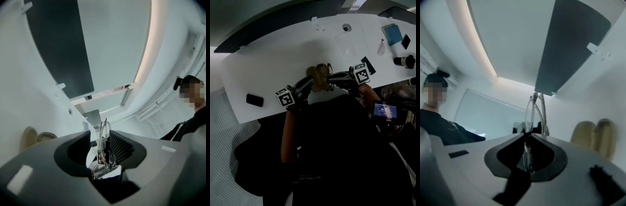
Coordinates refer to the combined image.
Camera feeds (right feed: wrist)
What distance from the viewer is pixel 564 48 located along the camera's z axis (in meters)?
0.225

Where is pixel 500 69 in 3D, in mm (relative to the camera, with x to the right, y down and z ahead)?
(-343, -495, 890)

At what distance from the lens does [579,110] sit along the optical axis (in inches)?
9.83

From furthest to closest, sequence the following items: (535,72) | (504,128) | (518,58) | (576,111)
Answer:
(504,128) → (535,72) → (518,58) → (576,111)

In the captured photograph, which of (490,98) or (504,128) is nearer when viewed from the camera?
(504,128)

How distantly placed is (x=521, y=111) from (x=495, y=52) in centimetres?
86.0

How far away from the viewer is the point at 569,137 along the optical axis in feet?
0.857

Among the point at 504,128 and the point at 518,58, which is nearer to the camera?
the point at 518,58

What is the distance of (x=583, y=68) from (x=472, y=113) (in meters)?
1.532

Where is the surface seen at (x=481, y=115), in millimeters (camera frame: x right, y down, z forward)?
(-727, 209, 1014)

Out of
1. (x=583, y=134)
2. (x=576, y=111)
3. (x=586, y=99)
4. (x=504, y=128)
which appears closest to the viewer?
(x=583, y=134)

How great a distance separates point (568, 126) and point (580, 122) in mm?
91

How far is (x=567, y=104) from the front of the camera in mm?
369

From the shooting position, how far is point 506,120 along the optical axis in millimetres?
969

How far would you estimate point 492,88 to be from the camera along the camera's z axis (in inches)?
43.24

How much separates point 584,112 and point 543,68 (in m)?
0.370

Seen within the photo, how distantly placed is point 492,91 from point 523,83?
21.72 inches

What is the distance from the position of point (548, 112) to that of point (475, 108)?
3.982 ft

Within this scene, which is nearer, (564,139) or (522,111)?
(564,139)

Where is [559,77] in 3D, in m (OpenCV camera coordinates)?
(0.275, -0.195, 0.430)

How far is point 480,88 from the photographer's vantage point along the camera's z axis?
1.119 m

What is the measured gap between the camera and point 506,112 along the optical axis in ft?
3.275

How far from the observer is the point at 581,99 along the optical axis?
24.8 cm
